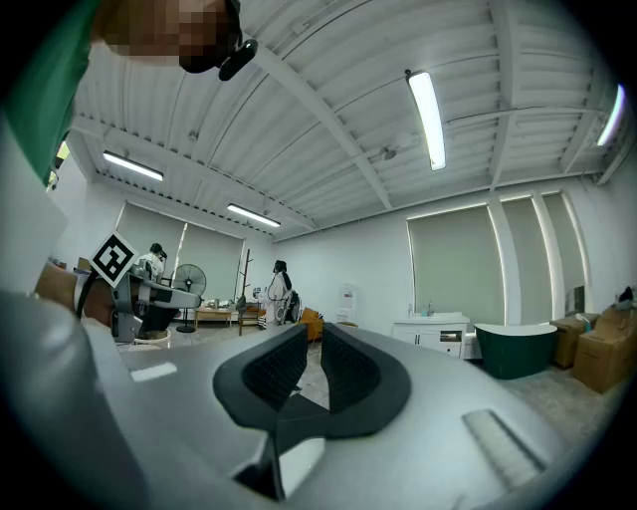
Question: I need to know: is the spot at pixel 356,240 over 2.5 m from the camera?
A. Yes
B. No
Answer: A

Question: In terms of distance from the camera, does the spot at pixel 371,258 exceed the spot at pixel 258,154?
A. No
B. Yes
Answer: B

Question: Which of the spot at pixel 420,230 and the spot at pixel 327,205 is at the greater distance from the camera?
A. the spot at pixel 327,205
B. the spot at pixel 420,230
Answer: A

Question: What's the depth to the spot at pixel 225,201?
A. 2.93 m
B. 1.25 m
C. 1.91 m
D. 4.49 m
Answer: A

